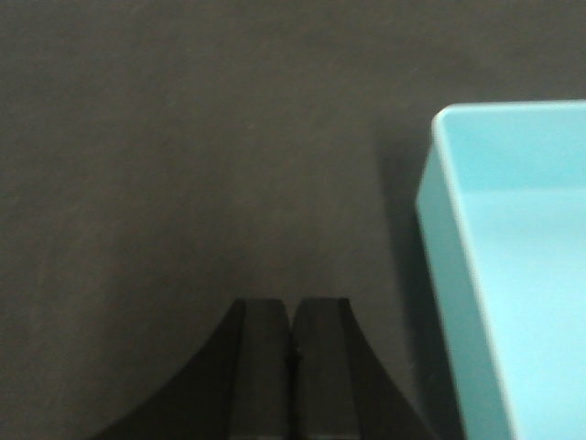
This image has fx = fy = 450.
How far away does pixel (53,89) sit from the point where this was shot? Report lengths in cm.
~42.8cm
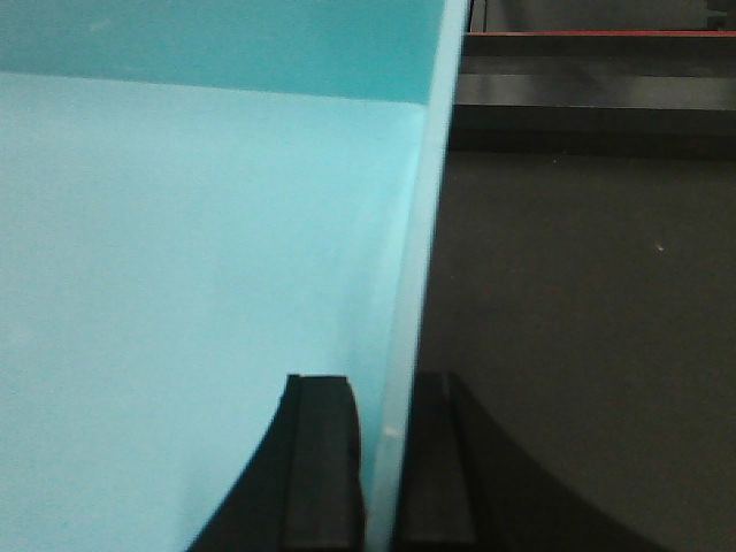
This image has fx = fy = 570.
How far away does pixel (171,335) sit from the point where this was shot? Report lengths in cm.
~19.0cm
